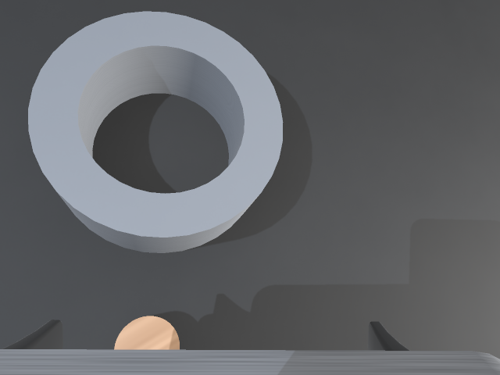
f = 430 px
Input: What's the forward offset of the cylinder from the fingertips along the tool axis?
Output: I'd say 6.9 cm.
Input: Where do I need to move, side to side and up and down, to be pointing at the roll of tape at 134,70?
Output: About 5.4 cm to the left and 9.4 cm up.
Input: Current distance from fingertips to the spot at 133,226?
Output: 7.6 cm.
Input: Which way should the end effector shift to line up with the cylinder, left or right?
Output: Left.
